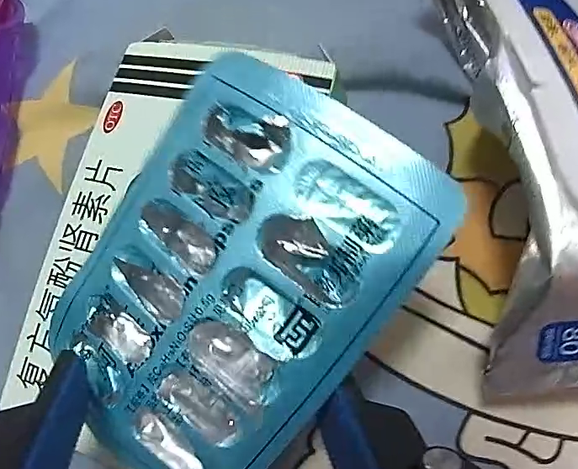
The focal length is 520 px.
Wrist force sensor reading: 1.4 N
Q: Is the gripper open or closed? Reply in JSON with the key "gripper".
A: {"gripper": "open"}
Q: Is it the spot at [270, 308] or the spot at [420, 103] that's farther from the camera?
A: The spot at [420, 103].
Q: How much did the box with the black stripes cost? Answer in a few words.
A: Can't tell from the photo.
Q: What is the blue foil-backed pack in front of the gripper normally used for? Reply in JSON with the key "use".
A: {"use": "holding individual doses of medicine"}
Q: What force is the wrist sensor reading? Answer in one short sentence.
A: The wrist force sensor reads 1.4 N.
